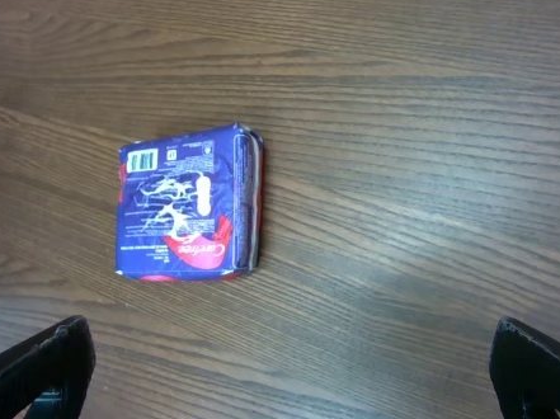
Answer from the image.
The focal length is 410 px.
<question>If the picture loses rows of pixels from its top, does the barcode outlast the purple packet seen at column 187, row 227?</question>
<answer>No.</answer>
<question>To hide the barcode, which half of the photo should you cover, the left or right?</question>
<answer>Left.</answer>
